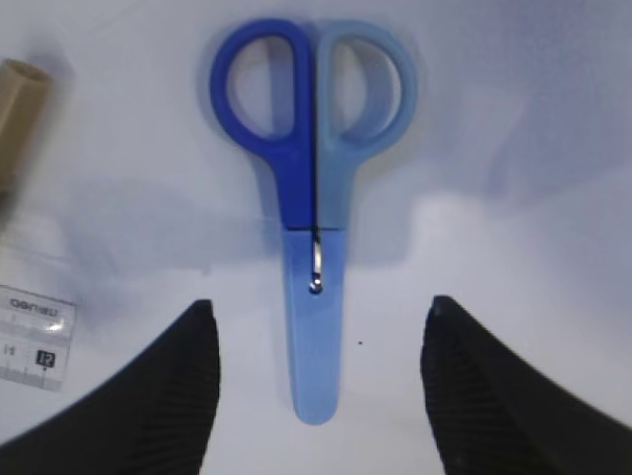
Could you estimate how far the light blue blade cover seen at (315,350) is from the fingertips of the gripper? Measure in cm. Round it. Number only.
4
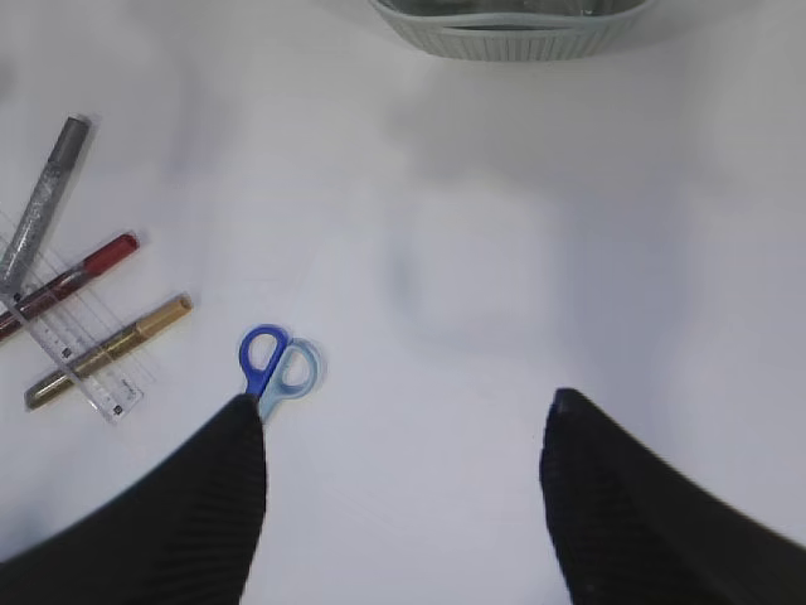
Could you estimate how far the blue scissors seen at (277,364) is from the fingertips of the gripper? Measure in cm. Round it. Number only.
27
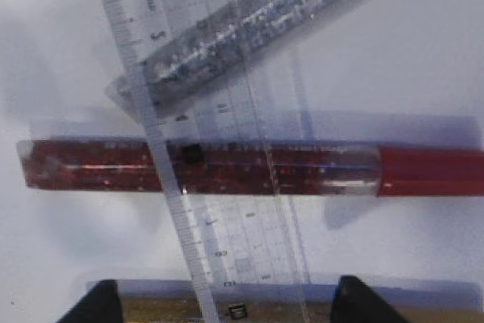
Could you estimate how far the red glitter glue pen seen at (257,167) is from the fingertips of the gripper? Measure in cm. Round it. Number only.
3
